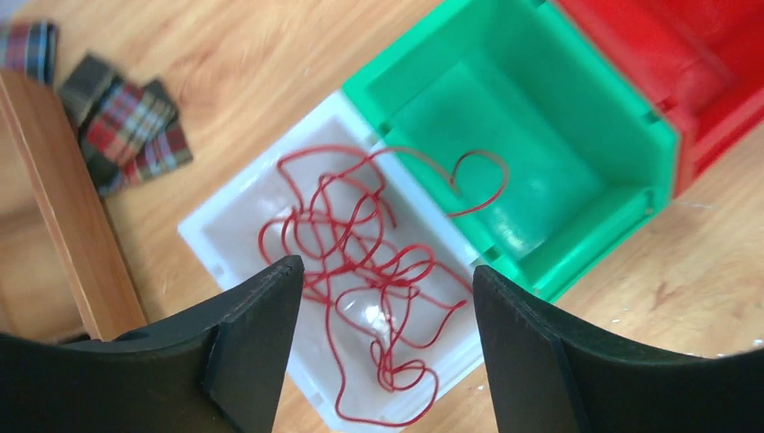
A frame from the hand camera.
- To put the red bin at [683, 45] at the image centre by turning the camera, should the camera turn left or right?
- right
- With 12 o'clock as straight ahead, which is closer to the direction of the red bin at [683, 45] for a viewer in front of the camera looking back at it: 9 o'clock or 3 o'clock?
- 9 o'clock
